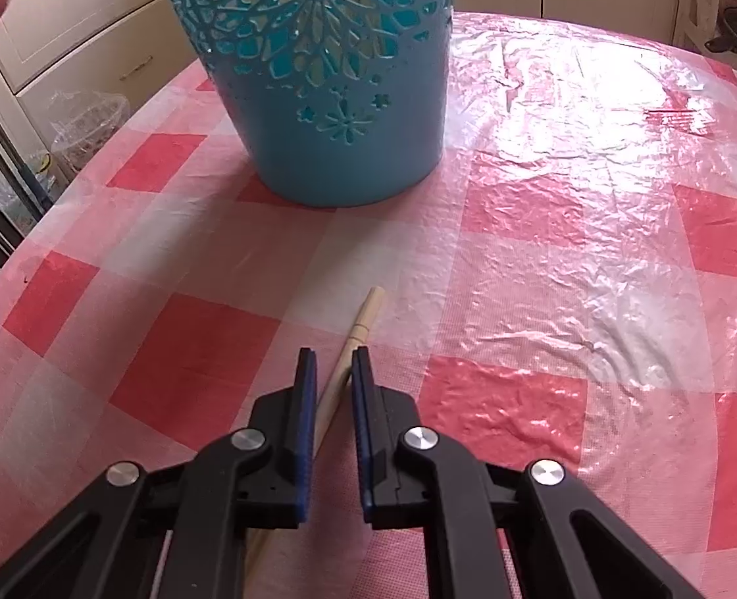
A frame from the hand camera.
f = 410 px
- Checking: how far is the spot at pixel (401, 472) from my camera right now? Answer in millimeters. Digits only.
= 76
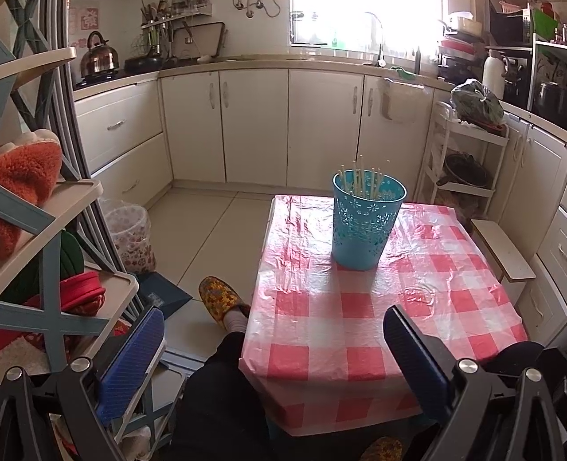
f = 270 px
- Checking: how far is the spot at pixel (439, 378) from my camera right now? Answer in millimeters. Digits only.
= 65
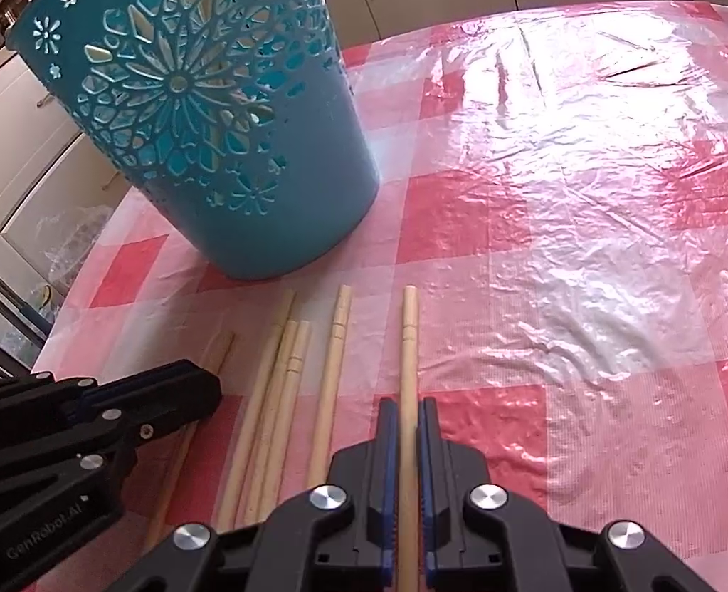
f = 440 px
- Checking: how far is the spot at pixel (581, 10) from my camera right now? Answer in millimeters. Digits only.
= 265
